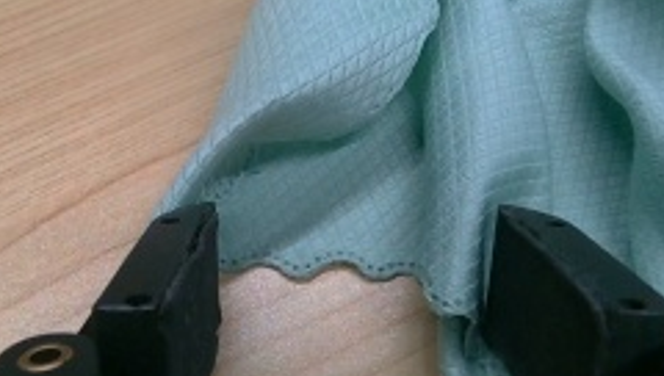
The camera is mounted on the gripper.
pixel (34, 167) distance to camera (cm):
12.3
camera depth of pixel (283, 87) (cm):
9.7
depth reading for pixel (40, 283) (cm):
10.8
deeper object, pixel (538, 239) vs pixel (632, 255):
pixel (632, 255)
pixel (297, 73) depth value (cm):
9.8
distance camera to pixel (156, 125) (cm):
13.1
3D dist pixel (34, 167) to pixel (156, 125) (cm):
2.7
